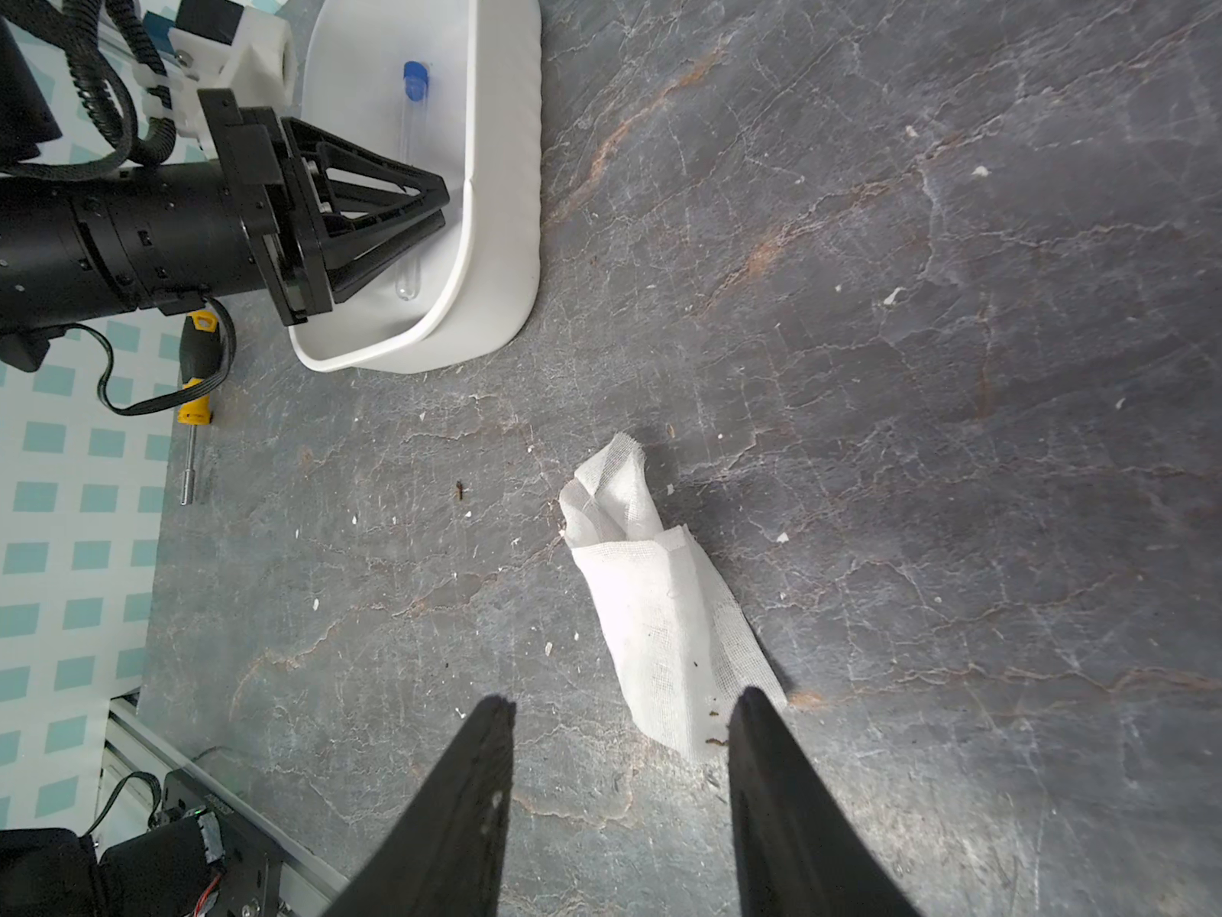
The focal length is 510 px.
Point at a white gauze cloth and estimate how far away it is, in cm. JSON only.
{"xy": [679, 638], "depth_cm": 18.6}
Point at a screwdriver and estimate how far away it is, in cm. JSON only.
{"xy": [200, 348], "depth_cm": 51.1}
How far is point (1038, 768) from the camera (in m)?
0.157
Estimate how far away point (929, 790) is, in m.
0.171
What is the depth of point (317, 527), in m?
0.393
